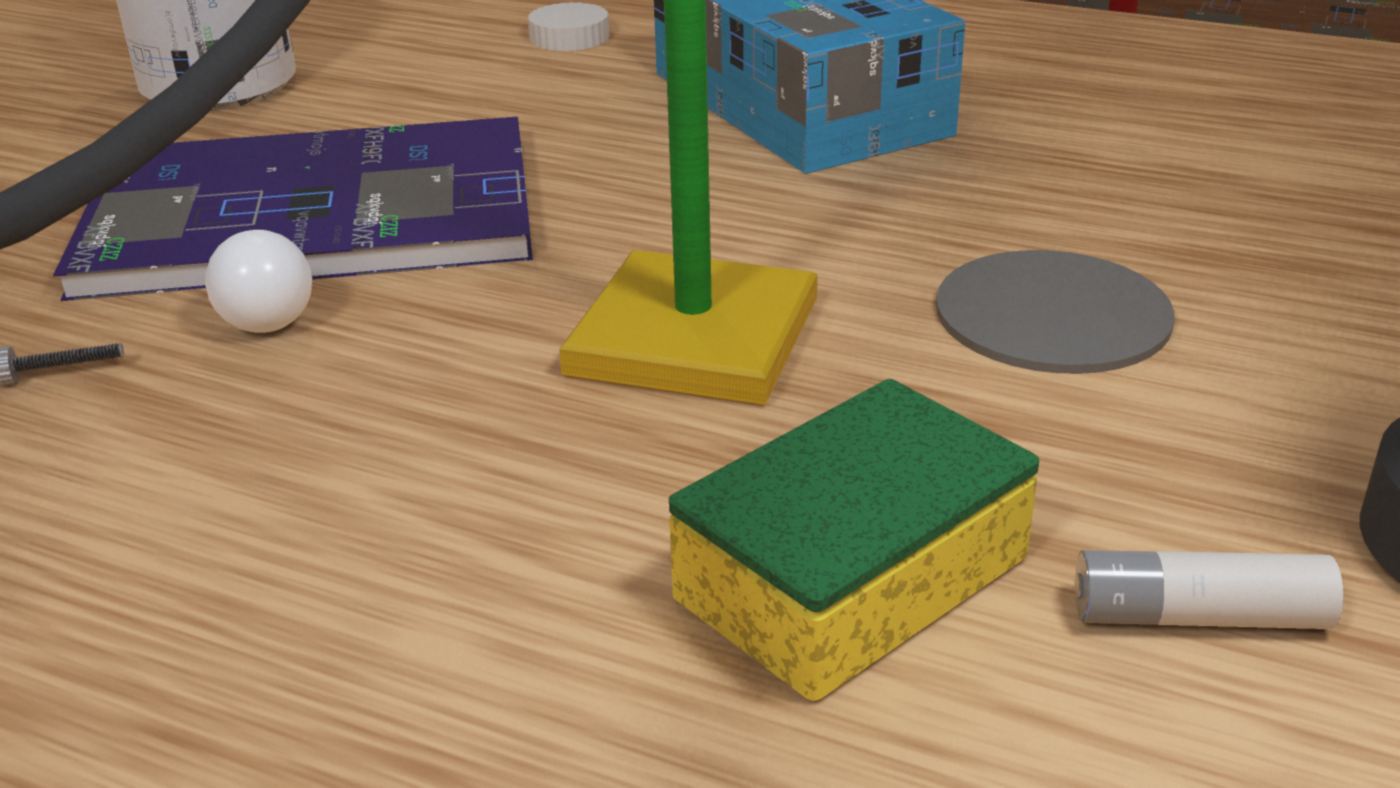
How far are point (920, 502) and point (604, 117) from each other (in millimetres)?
400

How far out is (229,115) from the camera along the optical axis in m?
0.762

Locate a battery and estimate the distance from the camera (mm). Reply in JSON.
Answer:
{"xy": [1208, 589], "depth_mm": 404}

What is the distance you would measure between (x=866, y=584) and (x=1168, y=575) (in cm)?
8.9

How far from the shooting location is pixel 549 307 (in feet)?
1.910

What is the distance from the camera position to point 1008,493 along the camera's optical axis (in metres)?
0.420

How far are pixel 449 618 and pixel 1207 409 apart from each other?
10.76 inches

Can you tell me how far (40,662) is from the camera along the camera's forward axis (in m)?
0.415

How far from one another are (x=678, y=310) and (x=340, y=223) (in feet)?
0.559

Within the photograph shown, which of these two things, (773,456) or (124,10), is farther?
(124,10)

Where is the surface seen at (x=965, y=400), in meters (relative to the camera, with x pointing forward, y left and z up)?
(0.519, -0.095, -0.002)

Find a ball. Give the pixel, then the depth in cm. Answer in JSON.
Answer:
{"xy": [258, 281], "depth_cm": 54.5}

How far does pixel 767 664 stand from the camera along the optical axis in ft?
1.320

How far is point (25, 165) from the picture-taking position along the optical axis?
2.340 feet

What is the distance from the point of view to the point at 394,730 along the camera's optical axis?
39.0cm

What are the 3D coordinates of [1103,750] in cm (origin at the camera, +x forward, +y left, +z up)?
(37.8, -10.6, -9.3)

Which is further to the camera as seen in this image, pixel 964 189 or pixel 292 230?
pixel 964 189

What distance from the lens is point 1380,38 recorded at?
326.3 cm

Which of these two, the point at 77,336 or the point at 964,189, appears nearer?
the point at 77,336
